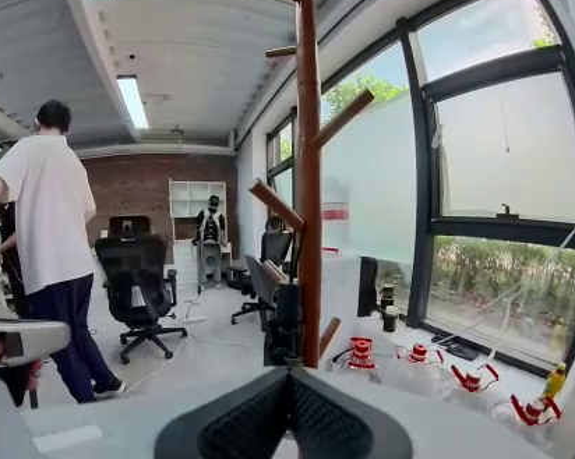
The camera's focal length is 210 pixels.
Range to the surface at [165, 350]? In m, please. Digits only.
1.40
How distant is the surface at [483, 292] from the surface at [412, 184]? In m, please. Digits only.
0.80
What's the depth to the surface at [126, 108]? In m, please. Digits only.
2.24
